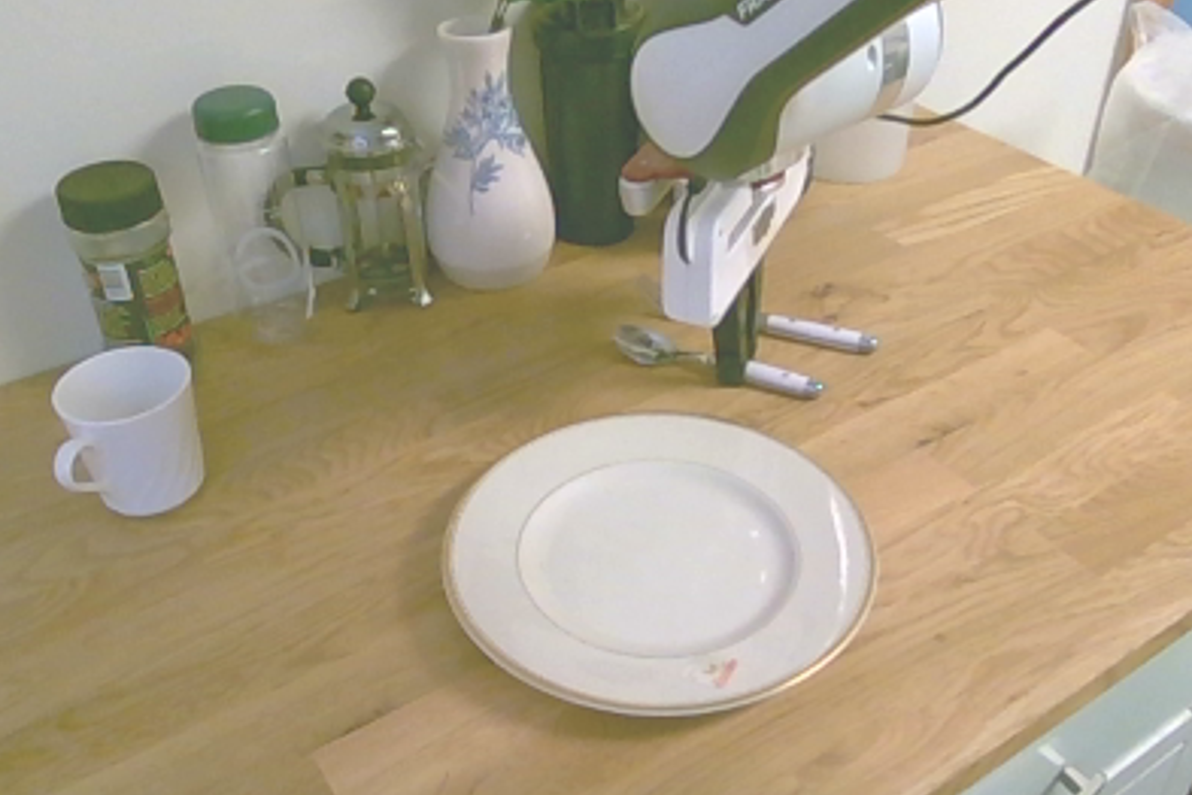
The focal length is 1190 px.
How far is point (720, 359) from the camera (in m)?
0.871
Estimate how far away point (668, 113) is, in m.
0.607
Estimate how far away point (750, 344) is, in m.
0.874
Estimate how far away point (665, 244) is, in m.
0.734
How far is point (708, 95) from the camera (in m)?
0.587
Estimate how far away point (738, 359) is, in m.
0.862
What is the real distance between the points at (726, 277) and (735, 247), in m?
0.021
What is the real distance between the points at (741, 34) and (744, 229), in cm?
22.3
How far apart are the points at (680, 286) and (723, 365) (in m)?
0.145
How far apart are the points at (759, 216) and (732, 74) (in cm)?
22.9
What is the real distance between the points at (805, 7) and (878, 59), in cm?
10.6
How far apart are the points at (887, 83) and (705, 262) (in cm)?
15.3
